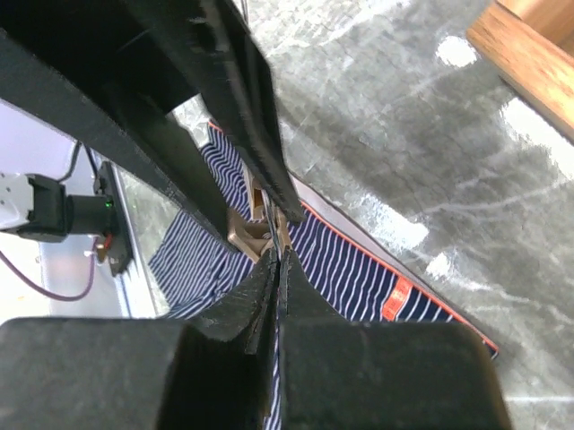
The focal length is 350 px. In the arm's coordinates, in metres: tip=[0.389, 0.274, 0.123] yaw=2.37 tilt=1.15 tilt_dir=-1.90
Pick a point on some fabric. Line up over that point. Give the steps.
Fabric: pixel (194, 269)
Where the gripper would land: (403, 253)
Offset right in the image: about -0.249 m
Offset up in the image: about -0.022 m
Image right, in the arm's axes = (cos(yaw), sin(yaw)) = (cos(2.37), sin(2.37)) = (-0.717, 0.697)
Image up, in the arm's axes = (-sin(yaw), cos(yaw)) = (-0.697, -0.717)
Move = offset right * image right + offset up * image up = -0.249 * (-0.717, 0.697) + (-0.022) * (-0.697, -0.717) = (0.194, -0.158) m
Target = tip + move = (0.389, 0.274) + (0.194, -0.158) = (0.583, 0.116) m
Distance to move = sqrt(0.194^2 + (-0.158)^2) = 0.250 m
Already lined up (within 0.02 m)? 0.250 >= 0.02, so no
